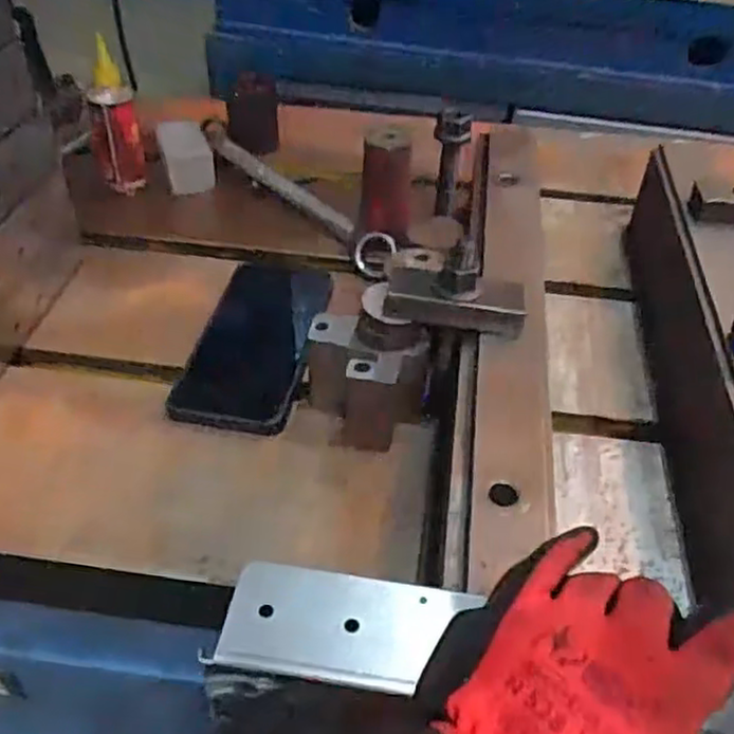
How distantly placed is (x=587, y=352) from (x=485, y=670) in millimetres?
329

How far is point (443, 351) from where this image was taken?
0.454 meters

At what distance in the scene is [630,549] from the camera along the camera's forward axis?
0.418m

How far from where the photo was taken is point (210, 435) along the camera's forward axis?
479 mm

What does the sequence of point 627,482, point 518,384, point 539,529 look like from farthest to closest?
point 627,482 > point 518,384 > point 539,529

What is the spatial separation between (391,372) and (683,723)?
0.797ft

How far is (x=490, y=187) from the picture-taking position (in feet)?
1.852

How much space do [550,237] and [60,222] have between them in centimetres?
40.6

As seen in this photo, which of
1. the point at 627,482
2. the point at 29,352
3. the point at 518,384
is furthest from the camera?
the point at 29,352

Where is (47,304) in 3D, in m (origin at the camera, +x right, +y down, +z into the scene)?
(-0.239, -0.047, 0.555)

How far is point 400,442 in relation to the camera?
18.52 inches

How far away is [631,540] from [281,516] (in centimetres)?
20.2

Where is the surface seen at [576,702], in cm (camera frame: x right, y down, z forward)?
(6.8, 10.9, 24.0)

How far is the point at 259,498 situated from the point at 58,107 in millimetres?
592

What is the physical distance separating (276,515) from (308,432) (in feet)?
0.203

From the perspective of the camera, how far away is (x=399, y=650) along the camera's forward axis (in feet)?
0.948

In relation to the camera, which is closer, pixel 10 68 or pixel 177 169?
pixel 10 68

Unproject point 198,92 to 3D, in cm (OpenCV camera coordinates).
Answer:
(-23.2, -37.7, 102.0)

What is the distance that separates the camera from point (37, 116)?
0.500 m

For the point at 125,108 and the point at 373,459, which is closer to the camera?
the point at 373,459

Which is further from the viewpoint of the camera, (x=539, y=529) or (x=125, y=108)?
(x=125, y=108)

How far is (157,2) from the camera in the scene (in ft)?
3.037

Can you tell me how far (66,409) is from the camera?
1.571 ft
